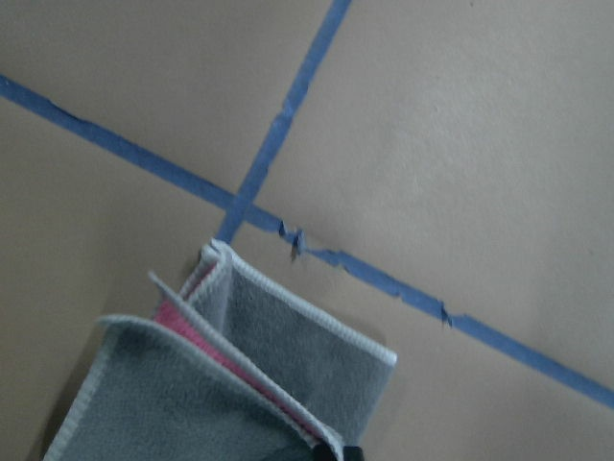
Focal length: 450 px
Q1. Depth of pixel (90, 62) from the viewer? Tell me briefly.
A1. Roughly 24.2 centimetres.

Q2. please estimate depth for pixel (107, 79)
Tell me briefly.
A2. About 24.2 centimetres from the camera.

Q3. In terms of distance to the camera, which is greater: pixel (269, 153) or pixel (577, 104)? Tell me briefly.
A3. It's pixel (577, 104).

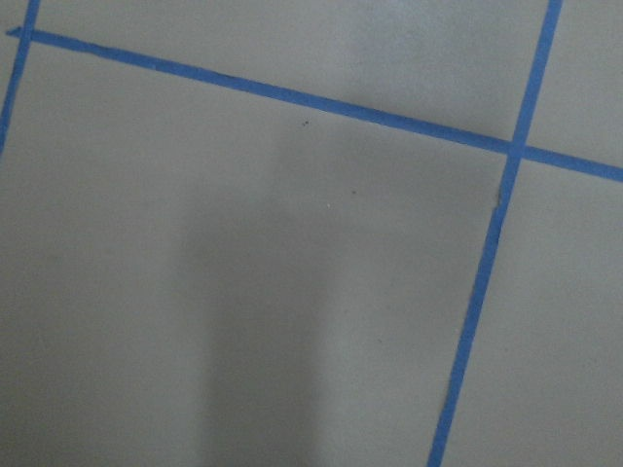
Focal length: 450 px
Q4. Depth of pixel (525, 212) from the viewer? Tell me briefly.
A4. Roughly 34.4 centimetres.

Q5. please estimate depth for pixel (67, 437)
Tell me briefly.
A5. About 37.4 centimetres from the camera.

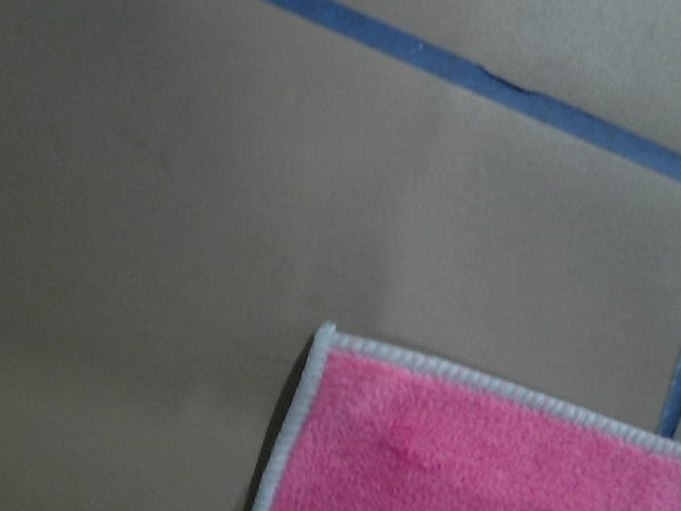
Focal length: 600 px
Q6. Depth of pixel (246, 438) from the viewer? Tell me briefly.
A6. Roughly 20.0 centimetres.

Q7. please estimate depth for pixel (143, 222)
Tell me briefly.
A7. About 19.9 centimetres from the camera.

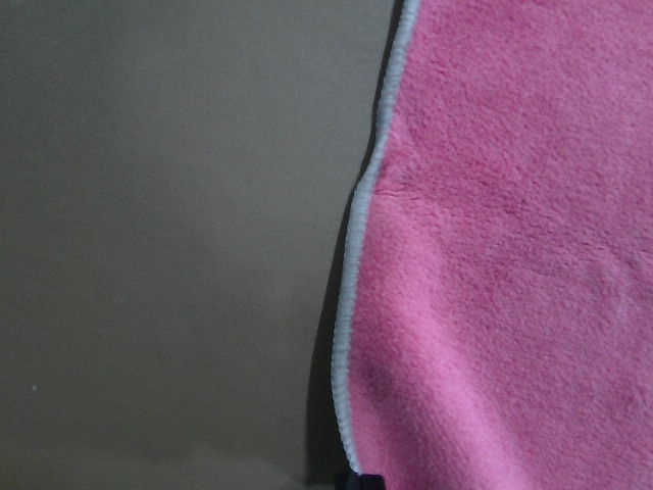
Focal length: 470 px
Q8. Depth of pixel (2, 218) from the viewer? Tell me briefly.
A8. Roughly 15.2 centimetres.

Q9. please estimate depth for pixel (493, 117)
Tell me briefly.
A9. About 18.0 centimetres from the camera.

